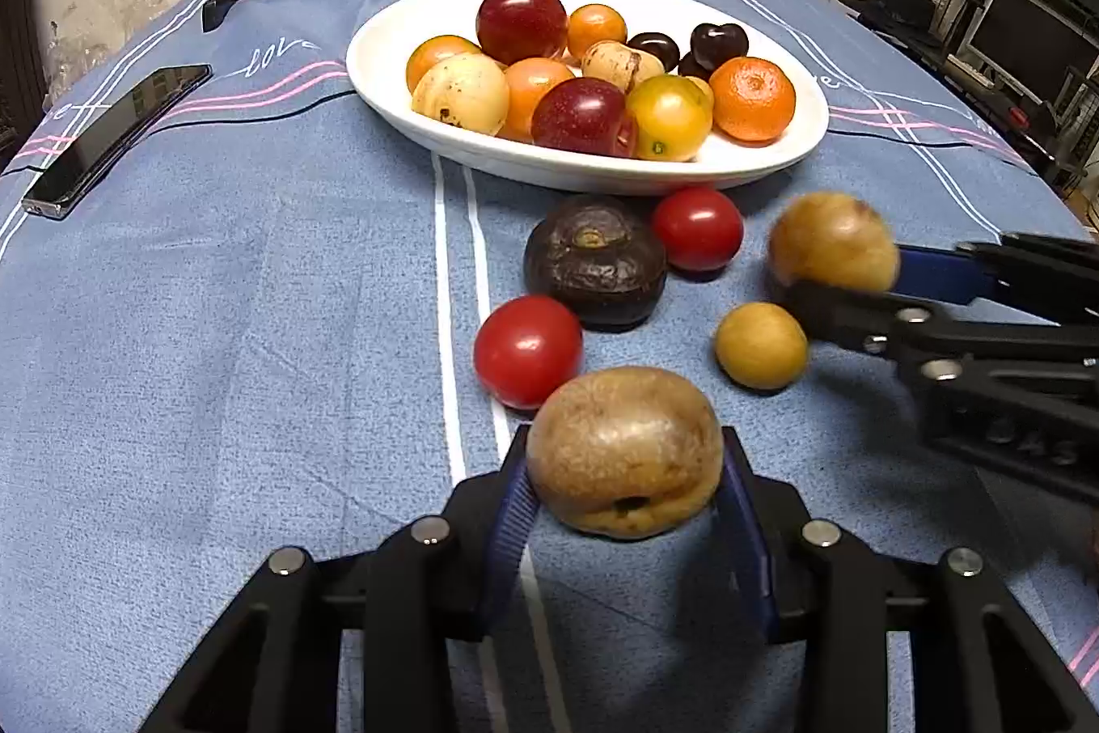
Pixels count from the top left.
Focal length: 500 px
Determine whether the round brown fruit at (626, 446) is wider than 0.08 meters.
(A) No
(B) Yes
A
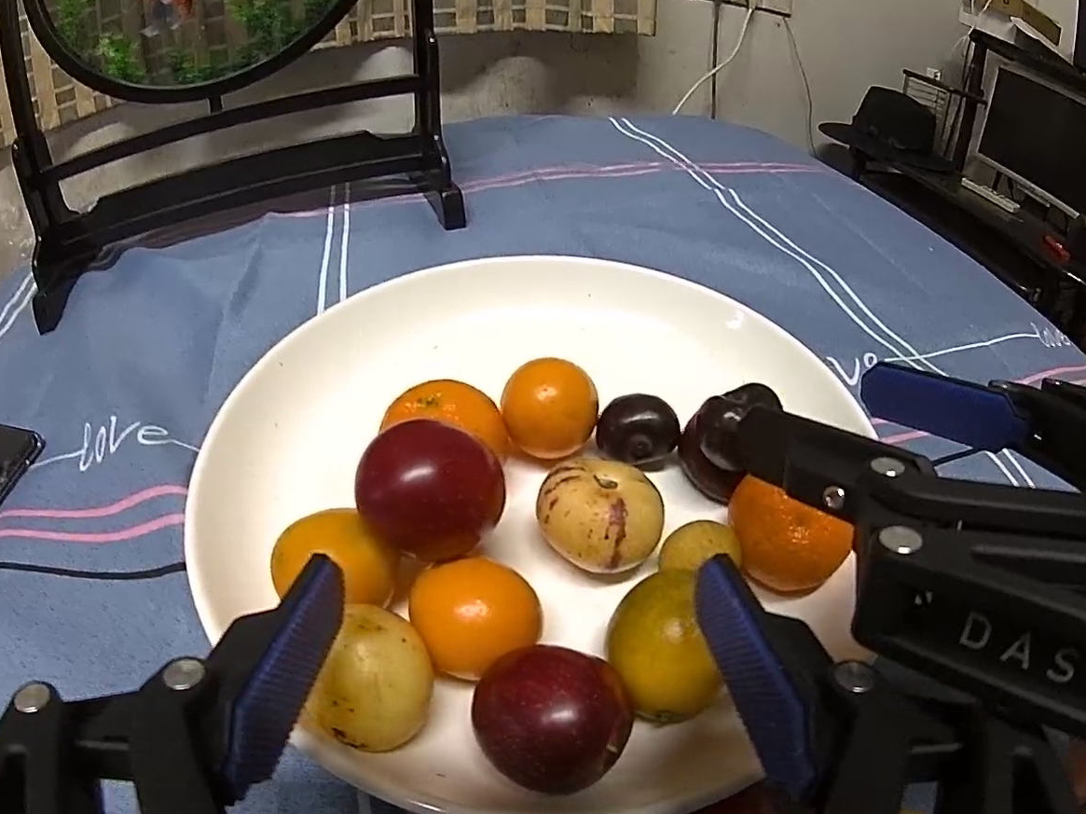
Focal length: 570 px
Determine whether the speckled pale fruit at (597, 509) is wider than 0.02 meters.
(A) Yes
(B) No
A
